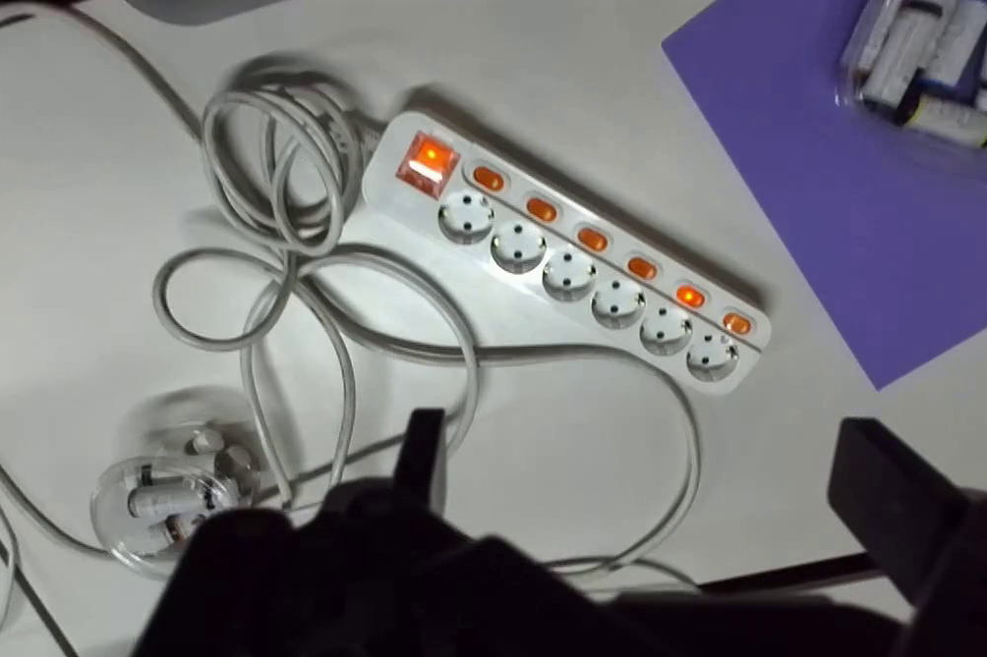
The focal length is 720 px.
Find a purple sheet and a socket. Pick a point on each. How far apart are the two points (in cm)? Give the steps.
Purple sheet: at (934, 237), depth ≈ 54.2 cm
Socket: at (571, 268), depth ≈ 52.9 cm
Gap across the image ≈ 27.4 cm
Depth gap = 54.2 - 52.9 = 1.3 cm
Straight-line distance = √(gap across the image² + depth gap²) = √(27.4² + 1.3²) = 27.4 cm
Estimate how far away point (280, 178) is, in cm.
51.3
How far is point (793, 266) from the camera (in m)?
0.550
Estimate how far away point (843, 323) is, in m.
0.570
